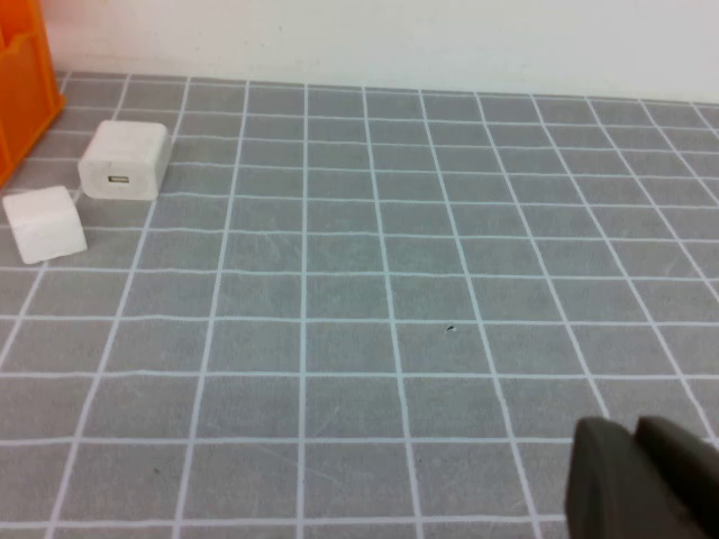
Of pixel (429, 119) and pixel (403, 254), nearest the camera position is pixel (403, 254).
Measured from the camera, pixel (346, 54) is 55.4 cm away.
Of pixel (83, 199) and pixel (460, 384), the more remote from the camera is pixel (83, 199).
